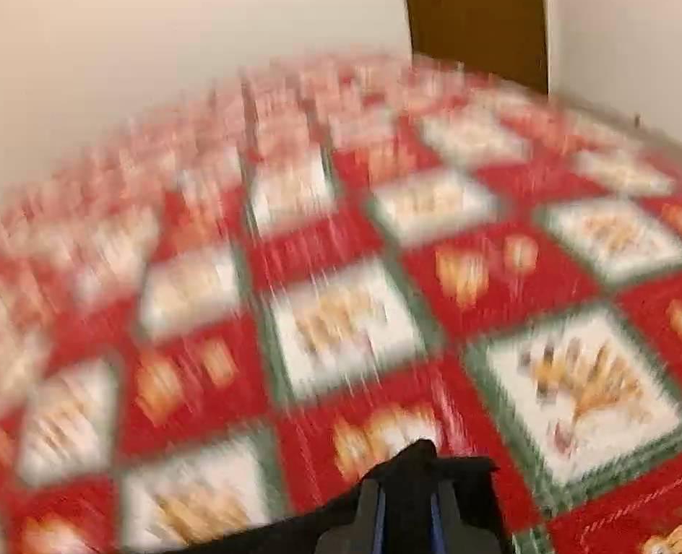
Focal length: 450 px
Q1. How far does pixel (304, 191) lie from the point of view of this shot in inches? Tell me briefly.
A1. The distance from the camera to pixel (304, 191) is 17.0 in.

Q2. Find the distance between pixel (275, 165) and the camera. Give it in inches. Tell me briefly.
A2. The scene depth at pixel (275, 165) is 20.2 in.

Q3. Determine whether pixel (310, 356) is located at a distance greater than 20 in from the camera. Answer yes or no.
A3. No

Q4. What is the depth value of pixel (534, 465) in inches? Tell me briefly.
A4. The scene depth at pixel (534, 465) is 6.3 in.

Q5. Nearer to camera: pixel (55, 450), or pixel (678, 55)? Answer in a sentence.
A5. Comparing pixel (55, 450) with pixel (678, 55), the nearer to the camera is pixel (55, 450).

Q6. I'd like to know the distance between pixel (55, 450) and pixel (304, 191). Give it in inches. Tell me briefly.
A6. The distance separating pixel (55, 450) and pixel (304, 191) is roughly 12.3 in.

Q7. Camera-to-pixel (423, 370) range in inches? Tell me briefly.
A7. Measured from the camera, pixel (423, 370) is 8.5 in away.

